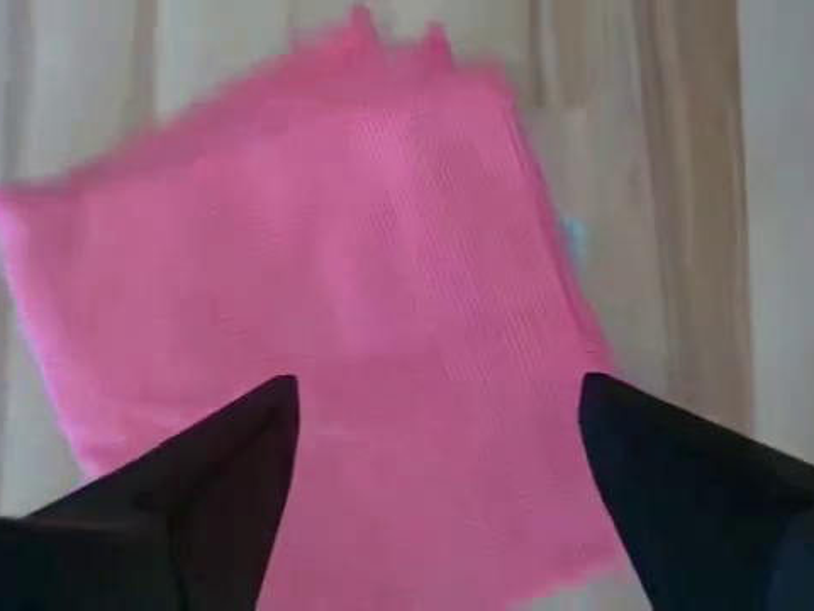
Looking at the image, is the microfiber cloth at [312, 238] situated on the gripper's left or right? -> left
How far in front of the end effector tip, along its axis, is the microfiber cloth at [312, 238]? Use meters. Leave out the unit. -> 0.067
